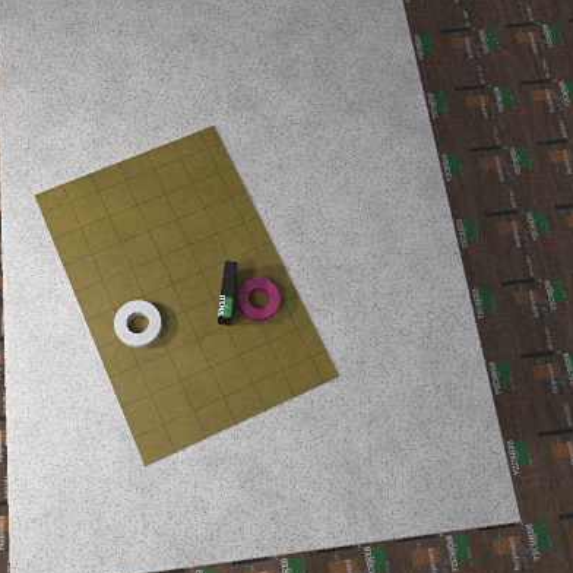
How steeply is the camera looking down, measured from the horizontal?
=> 71°
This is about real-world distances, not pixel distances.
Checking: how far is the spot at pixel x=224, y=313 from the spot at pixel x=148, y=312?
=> 11.3 centimeters
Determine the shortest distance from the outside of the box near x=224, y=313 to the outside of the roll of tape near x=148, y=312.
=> 8.1 centimeters
